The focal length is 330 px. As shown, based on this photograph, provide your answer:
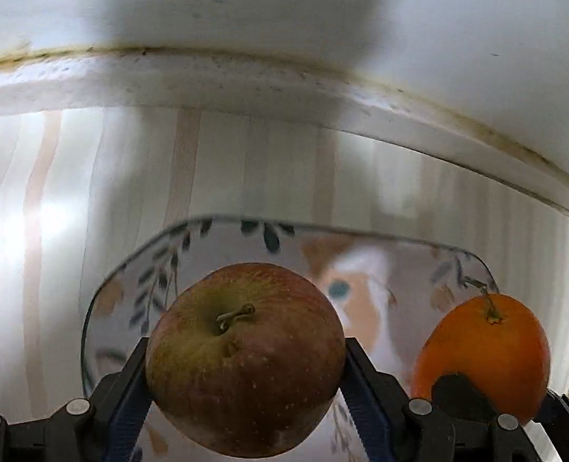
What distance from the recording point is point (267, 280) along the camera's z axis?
0.09 meters

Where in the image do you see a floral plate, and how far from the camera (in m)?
[413,263], 0.179 m

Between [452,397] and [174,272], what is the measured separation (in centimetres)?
13.6

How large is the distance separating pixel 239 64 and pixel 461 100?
0.12 meters

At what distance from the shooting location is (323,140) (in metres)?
0.19

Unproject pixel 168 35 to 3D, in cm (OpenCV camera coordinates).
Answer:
(-4.8, -8.8, 11.8)

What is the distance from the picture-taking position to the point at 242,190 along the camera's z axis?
175mm

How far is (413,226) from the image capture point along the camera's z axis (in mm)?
205

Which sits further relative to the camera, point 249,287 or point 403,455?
point 249,287

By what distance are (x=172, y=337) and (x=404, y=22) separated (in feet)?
0.46

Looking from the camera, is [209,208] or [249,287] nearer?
[249,287]

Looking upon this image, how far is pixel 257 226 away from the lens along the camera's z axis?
0.15 m

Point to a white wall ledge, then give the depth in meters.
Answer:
(245,79), 0.141 meters

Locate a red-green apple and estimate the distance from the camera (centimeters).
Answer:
[245,358], 7.5 centimeters

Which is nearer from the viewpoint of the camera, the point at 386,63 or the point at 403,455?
the point at 403,455

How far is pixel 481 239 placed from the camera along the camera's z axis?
224mm

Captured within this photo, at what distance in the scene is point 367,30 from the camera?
0.11 m

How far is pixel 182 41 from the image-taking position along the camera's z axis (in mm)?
123

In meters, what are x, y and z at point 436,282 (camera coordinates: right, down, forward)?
(0.097, 0.030, 0.187)

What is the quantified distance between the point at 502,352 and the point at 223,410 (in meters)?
0.11
